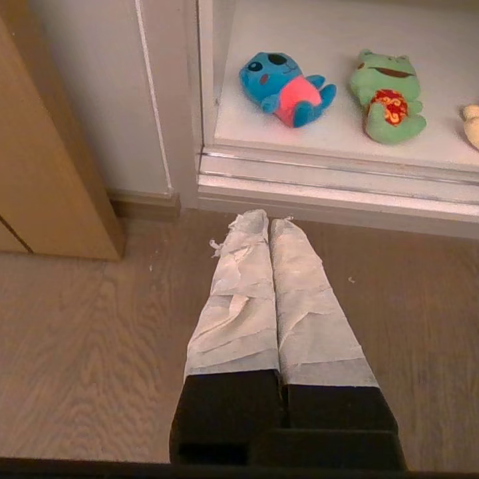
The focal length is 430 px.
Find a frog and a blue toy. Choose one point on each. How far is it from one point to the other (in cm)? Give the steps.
Frog: at (384, 78), depth ≈ 79.3 cm
Blue toy: at (289, 95), depth ≈ 77.9 cm
Offset in the image plane ≈ 18.1 cm
Depth offset = 79.3 - 77.9 = 1.4 cm
Distance = sqrt(offset in the image plane^2 + depth offset^2) = sqrt(18.1^2 + 1.4^2) = 18.2 cm
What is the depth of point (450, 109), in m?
0.863
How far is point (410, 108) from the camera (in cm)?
80.8
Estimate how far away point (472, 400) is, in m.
0.708
